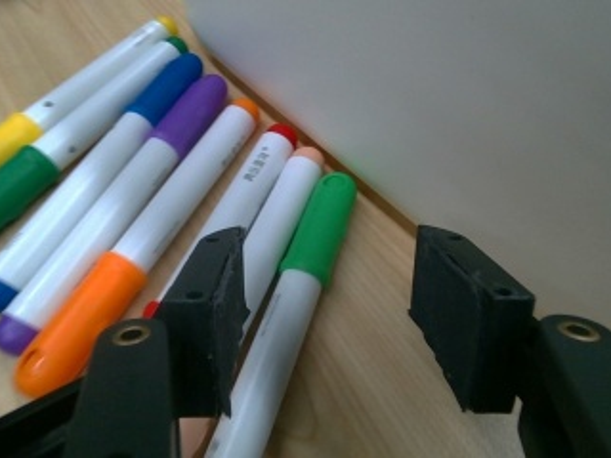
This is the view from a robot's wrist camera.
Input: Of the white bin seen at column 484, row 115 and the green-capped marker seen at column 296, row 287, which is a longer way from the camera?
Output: It would be the green-capped marker.
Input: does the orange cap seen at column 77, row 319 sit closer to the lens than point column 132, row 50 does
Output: Yep
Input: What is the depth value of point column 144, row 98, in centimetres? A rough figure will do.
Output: I'd estimate 17 centimetres.
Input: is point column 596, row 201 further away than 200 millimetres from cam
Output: Nope
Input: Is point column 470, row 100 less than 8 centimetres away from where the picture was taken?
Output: Nope
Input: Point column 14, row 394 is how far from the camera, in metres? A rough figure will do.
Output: 0.13 metres or so.
